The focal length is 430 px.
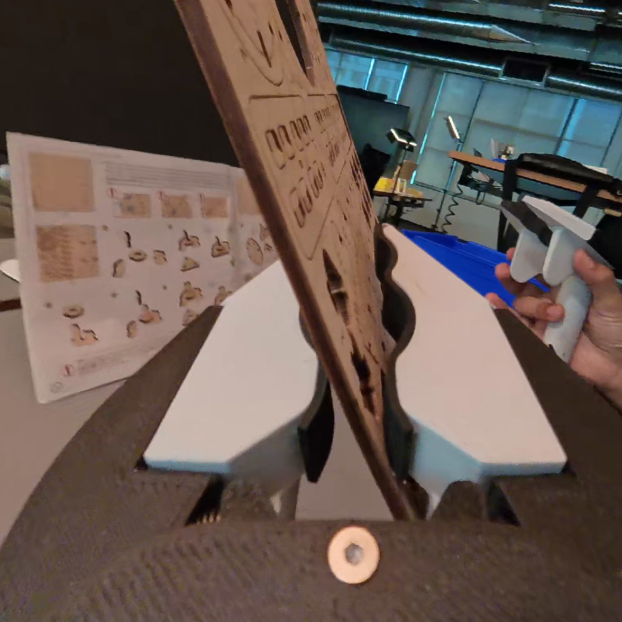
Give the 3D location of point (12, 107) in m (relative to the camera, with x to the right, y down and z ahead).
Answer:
(-0.184, -0.132, 0.280)

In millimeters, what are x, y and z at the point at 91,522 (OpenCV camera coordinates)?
(-28, 27, 65)

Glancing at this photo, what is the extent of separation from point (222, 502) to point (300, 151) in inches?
2.42

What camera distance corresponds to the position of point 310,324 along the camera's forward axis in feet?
0.24

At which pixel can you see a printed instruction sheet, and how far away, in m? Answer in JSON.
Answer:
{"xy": [116, 251], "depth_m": 0.331}

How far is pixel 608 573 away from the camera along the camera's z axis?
2.03 inches

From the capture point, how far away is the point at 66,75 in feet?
1.00

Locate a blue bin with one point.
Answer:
(457, 251)

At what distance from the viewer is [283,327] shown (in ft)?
0.30

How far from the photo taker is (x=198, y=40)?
0.176 feet

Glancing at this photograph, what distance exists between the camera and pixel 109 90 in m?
0.33

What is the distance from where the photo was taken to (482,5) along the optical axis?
4.04 metres

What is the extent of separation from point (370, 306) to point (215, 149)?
0.36m

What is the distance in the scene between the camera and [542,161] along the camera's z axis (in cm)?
158.3
